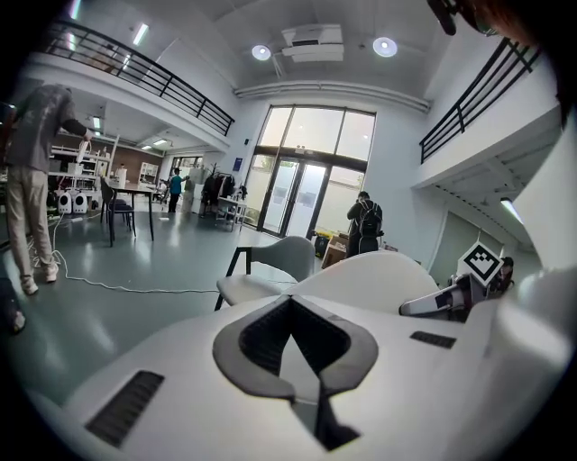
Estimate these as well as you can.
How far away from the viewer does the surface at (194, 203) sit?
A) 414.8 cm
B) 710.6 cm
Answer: A) 414.8 cm
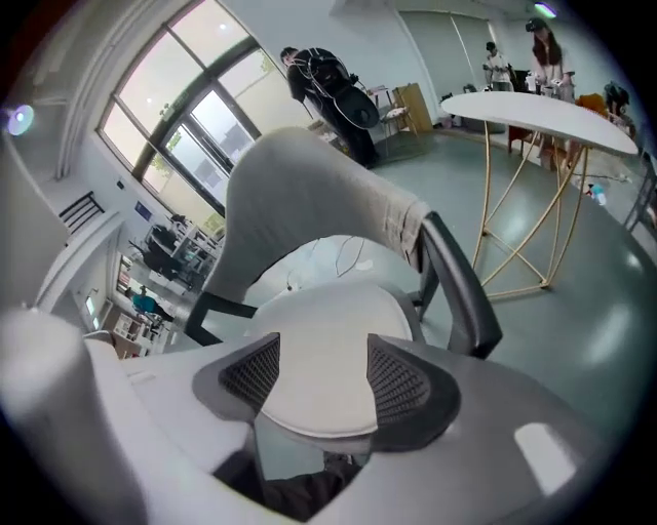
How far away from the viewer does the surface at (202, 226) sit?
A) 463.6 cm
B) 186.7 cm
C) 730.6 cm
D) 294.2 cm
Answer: D) 294.2 cm
